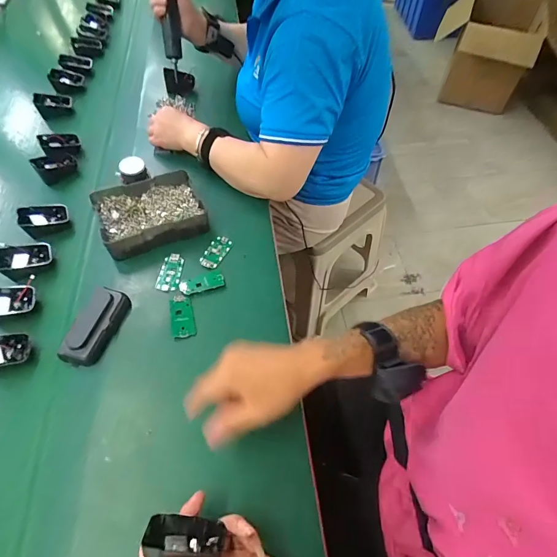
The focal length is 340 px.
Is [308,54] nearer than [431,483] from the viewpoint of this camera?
No

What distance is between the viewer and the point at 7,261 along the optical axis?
50.0 cm

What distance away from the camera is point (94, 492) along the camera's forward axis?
35.7 cm

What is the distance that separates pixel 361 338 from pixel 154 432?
265 mm

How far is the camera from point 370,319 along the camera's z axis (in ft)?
4.516

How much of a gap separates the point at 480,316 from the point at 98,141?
74.0cm

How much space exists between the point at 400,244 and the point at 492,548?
1298 millimetres

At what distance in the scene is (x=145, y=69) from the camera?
821 millimetres

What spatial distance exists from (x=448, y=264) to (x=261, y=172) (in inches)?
45.99

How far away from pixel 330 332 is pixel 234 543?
3.339 feet

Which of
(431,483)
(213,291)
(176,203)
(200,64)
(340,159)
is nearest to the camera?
(431,483)

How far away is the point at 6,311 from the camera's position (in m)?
0.471

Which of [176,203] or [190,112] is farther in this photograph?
[190,112]

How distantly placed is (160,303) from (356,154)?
474 millimetres

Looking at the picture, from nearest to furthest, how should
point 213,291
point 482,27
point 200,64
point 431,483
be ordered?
1. point 431,483
2. point 213,291
3. point 200,64
4. point 482,27

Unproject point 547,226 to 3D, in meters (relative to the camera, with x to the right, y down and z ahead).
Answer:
(0.207, -0.040, 0.265)

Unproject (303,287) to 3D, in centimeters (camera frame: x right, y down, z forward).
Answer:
(7.1, 2.5, 98.4)

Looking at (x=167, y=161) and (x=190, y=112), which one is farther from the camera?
(x=190, y=112)

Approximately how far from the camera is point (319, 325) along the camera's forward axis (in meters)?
1.206

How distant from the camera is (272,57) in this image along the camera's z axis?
51.8 centimetres

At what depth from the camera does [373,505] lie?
2.043ft

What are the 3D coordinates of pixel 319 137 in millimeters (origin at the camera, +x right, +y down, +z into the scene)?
(65, -225, 547)

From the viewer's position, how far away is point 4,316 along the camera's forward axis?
0.468 metres
